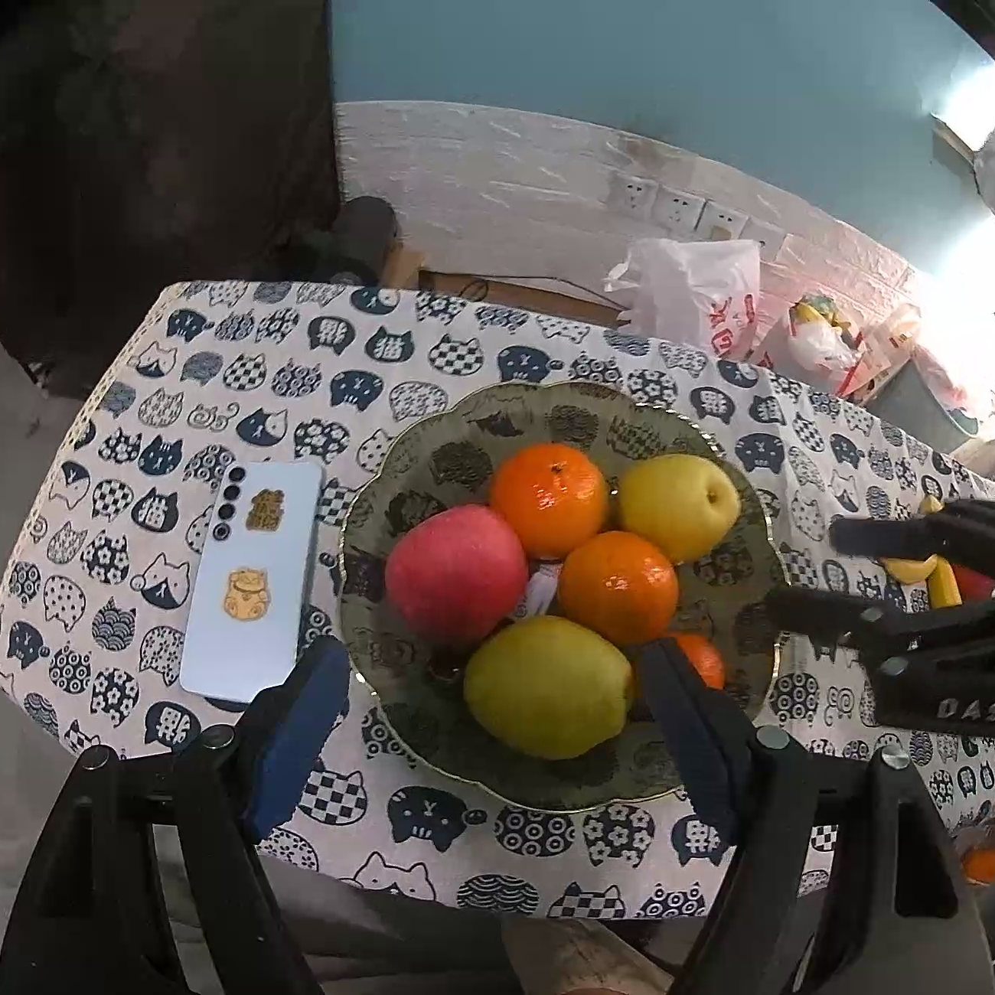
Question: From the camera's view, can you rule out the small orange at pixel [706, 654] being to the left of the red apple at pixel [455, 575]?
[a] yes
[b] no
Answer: [a] yes

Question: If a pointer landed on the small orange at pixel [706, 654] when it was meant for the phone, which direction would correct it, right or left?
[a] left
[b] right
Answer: [a] left

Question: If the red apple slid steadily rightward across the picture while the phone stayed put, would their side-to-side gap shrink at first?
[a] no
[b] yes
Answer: [a] no

